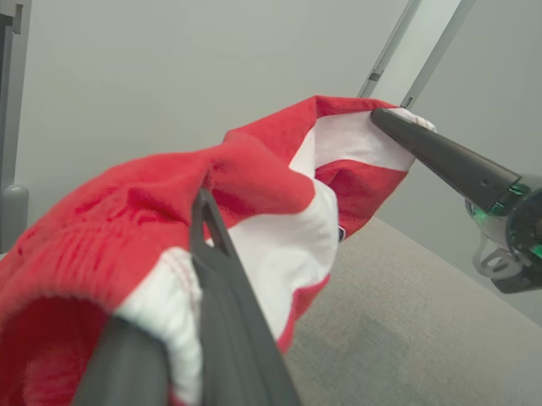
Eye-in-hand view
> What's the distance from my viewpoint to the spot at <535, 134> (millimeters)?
~864 millimeters.
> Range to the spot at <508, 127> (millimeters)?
~890 millimeters.
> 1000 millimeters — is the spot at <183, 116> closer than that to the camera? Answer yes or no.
Yes.
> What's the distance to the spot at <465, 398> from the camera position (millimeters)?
~388 millimeters.
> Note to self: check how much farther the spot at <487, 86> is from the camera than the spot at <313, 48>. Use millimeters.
~125 millimeters.
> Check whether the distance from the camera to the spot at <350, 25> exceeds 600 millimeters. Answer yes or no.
Yes.
